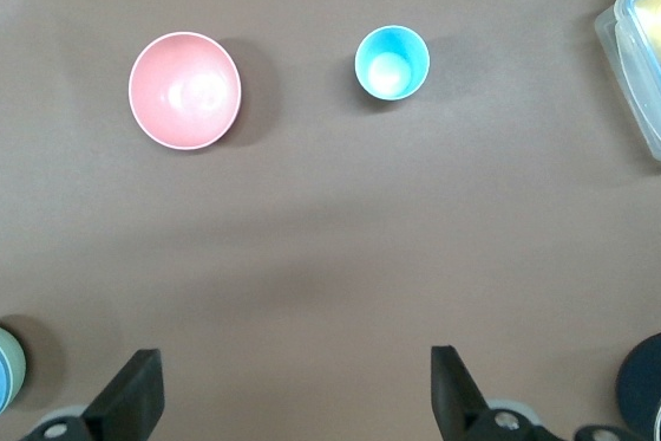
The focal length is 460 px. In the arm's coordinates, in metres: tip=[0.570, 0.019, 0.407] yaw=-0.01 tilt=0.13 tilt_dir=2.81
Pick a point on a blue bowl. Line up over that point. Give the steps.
Blue bowl: at (392, 59)
Spot straight below the gripper: (357, 209)
Error right in the picture ~ 0.043 m
Error up in the picture ~ 0.180 m
Picture right, in the arm's axes = (cos(yaw), sin(yaw)) = (cos(-0.01), sin(-0.01)) = (1.000, -0.010)
Picture up, in the arm's axes = (-sin(yaw), cos(yaw)) = (0.010, 1.000)
Move = error right * picture right + error up * picture up = 0.043 * (1.000, -0.010) + 0.180 * (0.010, 1.000) = (0.045, 0.180) m
Target = tip + move = (0.570, 0.019) + (0.045, 0.180) = (0.615, 0.199) m
Length of the move = sqrt(0.045**2 + 0.180**2) = 0.186 m
Lined up before moving (within 0.02 m)? 0.186 >= 0.02, so no
